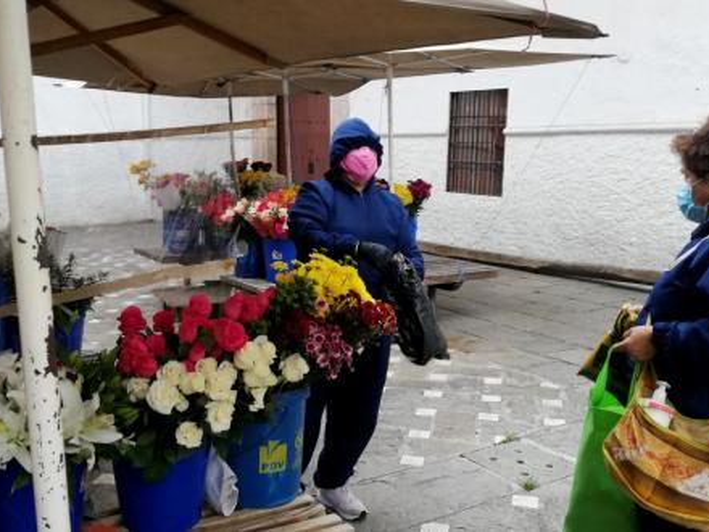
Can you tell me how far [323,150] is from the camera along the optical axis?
11991 mm

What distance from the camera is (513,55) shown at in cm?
657

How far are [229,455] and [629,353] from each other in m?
1.24

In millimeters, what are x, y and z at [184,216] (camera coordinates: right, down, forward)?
(-615, -178, 2778)

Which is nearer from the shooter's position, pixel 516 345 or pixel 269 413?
pixel 269 413

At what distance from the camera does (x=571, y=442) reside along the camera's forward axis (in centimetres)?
411

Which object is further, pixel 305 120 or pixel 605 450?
pixel 305 120

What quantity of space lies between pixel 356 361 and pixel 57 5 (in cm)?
182

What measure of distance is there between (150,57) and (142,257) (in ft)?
4.11

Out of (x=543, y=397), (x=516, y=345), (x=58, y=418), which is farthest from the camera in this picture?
(x=516, y=345)

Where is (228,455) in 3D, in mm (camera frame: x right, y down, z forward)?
(-404, 604, 2460)

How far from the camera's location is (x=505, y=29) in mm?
2174

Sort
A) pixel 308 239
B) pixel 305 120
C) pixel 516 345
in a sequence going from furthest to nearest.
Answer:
pixel 305 120
pixel 516 345
pixel 308 239

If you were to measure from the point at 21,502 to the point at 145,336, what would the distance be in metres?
0.60

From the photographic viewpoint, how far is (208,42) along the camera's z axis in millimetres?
3150

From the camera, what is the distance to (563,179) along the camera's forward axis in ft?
29.9

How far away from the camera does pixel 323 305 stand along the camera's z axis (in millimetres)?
2595

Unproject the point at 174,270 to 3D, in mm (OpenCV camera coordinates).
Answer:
(-622, 14, 2654)

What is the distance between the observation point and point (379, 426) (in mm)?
4290

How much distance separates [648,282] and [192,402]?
6.94 m

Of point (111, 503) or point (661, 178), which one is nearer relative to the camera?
point (111, 503)

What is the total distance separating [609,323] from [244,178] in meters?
3.39

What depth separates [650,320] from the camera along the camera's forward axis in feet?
7.61
